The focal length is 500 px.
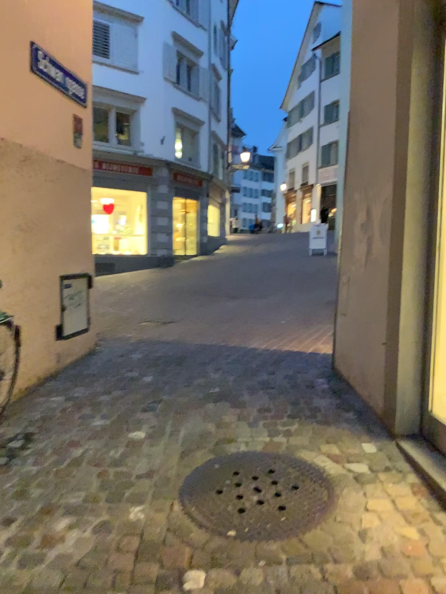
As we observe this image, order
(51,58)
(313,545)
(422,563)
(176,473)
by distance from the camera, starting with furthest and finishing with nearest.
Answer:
(51,58)
(176,473)
(313,545)
(422,563)

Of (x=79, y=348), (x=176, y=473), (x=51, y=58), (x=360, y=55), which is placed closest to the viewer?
(x=176, y=473)

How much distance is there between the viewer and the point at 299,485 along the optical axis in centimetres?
229

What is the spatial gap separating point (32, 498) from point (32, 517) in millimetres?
145

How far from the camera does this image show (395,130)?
267cm

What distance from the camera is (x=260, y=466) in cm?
248

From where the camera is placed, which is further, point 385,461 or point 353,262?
point 353,262

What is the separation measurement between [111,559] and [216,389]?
1785 millimetres

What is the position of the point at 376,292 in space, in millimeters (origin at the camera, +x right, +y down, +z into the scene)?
(934, 11, 3004)

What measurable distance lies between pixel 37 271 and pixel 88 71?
2.17 metres

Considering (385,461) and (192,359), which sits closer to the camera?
(385,461)

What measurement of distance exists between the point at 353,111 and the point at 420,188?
33.7 inches

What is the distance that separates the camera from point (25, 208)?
11.5 feet

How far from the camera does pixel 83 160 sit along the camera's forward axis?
452 centimetres

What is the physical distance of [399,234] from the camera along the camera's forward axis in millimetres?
2611

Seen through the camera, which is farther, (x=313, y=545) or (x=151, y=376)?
(x=151, y=376)

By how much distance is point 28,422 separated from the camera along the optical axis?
2.98m

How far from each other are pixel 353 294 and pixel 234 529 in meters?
1.84

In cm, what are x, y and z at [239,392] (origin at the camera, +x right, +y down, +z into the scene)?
(12, 71, 347)

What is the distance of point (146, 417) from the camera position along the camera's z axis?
3.08 metres

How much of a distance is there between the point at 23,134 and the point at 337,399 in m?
2.82

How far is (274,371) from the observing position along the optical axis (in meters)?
3.96

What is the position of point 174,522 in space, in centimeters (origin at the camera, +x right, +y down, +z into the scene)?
(-20, 95, 204)
